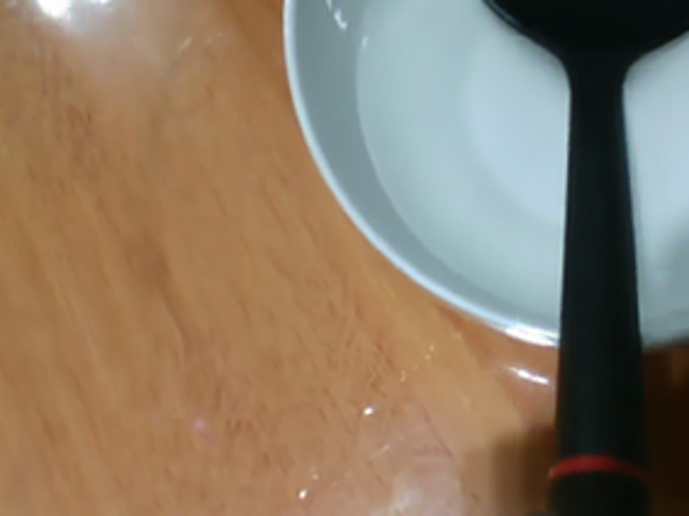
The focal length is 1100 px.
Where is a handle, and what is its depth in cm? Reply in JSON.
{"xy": [597, 473], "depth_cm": 24.0}
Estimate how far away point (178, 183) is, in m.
0.383
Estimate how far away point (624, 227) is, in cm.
28.7
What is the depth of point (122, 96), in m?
0.391
